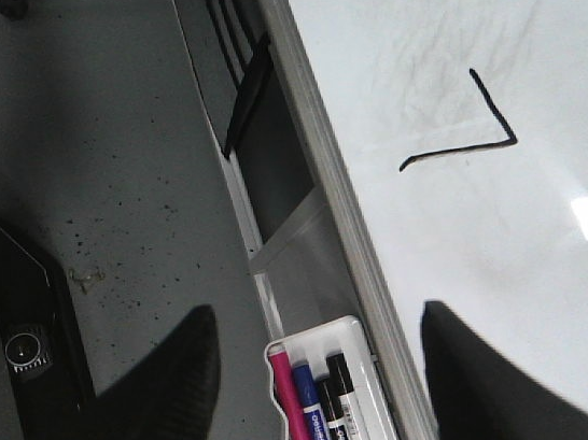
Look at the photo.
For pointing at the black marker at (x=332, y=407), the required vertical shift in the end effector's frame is down.
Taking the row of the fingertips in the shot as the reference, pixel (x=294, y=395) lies below it.
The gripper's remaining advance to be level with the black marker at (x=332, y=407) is 24 centimetres.
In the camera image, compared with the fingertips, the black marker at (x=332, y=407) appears lower.
